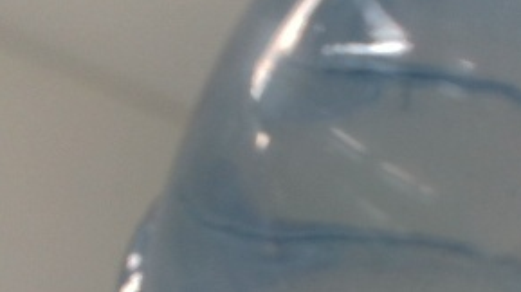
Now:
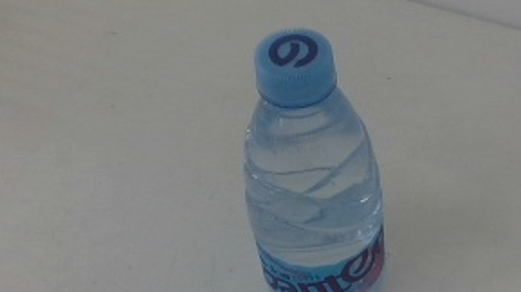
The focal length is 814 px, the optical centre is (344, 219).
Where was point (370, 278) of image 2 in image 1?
out of view
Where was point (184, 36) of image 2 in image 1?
out of view
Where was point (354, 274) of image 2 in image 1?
out of view
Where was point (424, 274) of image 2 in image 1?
out of view
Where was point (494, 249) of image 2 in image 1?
out of view
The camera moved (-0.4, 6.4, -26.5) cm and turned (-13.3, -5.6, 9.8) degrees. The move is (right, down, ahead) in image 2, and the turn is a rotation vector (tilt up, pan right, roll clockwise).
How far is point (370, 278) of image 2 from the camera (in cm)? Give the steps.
Same point in image 1: out of view, so can't triangulate
Estimated depth ≈ 41.9 cm
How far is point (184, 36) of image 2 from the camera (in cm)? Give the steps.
Same point in image 1: out of view, so can't triangulate
Estimated depth ≈ 58.0 cm
